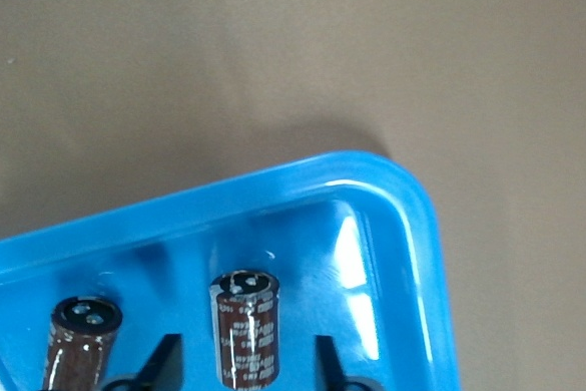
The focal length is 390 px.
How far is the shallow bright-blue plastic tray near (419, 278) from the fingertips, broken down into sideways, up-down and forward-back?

Head 6.8 centimetres to the right, 4.1 centimetres up and 0.8 centimetres back.

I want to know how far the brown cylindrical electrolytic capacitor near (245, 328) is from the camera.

I'd say 15.7 centimetres.

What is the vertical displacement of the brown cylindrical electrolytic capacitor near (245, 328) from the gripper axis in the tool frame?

The brown cylindrical electrolytic capacitor near (245, 328) is 2.0 centimetres up.

